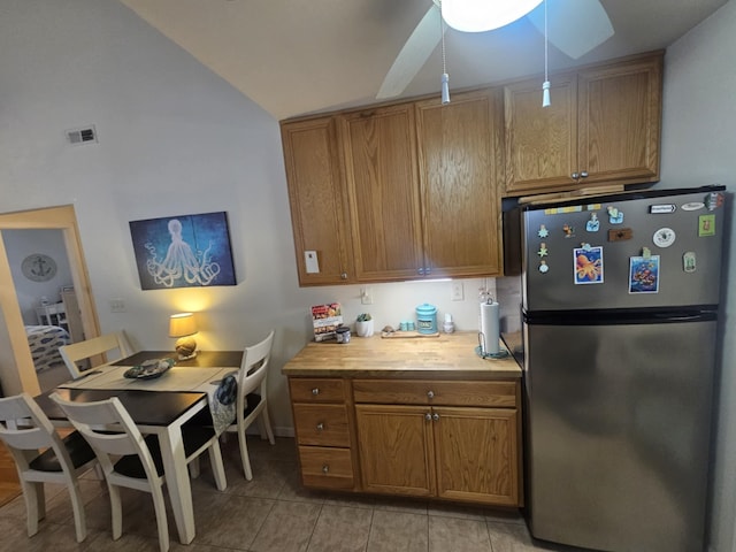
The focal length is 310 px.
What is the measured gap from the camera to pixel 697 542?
1377 millimetres

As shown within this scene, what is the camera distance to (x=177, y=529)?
1.75m

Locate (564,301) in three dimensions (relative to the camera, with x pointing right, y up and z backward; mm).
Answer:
(865, -114, -1358)

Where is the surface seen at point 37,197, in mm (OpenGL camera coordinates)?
(-2944, 701, -2742)

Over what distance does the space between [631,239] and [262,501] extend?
2.47 metres

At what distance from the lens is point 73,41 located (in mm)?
2377

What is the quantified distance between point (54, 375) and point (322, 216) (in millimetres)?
4756

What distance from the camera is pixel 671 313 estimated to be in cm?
129

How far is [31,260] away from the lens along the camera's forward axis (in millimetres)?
5164

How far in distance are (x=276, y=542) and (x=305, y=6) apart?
2.49m

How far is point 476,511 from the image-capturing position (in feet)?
5.83

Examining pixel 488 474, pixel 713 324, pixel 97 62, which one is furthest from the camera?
pixel 97 62

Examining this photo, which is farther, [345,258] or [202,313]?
[202,313]

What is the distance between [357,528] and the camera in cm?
173

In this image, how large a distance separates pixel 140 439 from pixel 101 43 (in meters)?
2.87

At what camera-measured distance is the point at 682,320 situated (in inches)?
50.3

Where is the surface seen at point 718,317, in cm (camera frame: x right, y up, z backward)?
(145, -17, -128)

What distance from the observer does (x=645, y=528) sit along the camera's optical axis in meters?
1.41

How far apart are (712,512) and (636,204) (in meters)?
1.44

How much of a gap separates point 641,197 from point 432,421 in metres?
1.40

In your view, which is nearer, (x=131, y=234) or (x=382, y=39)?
(x=382, y=39)

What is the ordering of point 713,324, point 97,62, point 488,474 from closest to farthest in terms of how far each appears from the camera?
point 713,324
point 488,474
point 97,62

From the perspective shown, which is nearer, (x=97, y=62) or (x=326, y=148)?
(x=326, y=148)
